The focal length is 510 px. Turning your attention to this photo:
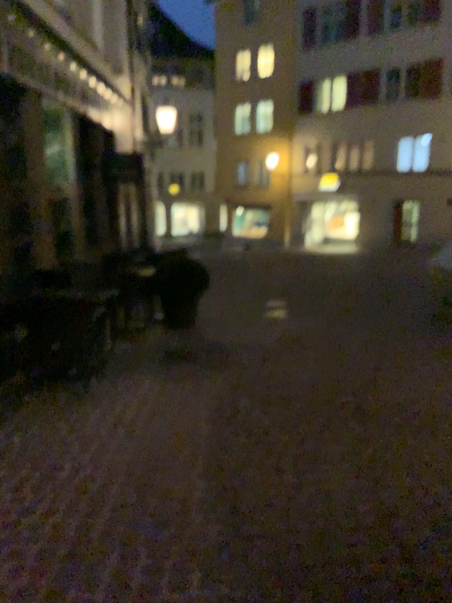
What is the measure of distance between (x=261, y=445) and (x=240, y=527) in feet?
2.62

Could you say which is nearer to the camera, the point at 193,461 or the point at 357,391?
the point at 193,461

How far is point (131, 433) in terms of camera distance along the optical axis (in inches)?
128

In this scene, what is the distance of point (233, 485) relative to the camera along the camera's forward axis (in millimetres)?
2527

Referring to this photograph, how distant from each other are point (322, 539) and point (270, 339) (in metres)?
2.58

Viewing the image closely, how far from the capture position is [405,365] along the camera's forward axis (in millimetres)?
3729

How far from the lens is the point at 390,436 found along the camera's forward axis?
108 inches

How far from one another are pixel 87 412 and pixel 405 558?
238cm

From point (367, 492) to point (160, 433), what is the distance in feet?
4.57

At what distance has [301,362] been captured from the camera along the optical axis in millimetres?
4027

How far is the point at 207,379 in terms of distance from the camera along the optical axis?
3.96 metres

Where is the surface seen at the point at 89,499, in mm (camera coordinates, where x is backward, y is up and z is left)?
(-2443, -980, 650)

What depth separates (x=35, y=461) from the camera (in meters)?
2.81

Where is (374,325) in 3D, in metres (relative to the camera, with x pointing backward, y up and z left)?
(-4.67, -0.28, -1.37)

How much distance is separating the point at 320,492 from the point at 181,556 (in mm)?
759

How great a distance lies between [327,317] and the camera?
499 centimetres

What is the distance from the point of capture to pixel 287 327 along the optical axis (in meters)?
4.85

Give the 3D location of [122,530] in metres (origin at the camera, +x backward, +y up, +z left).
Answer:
(-2.20, -1.01, 0.44)

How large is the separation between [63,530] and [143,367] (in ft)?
6.79
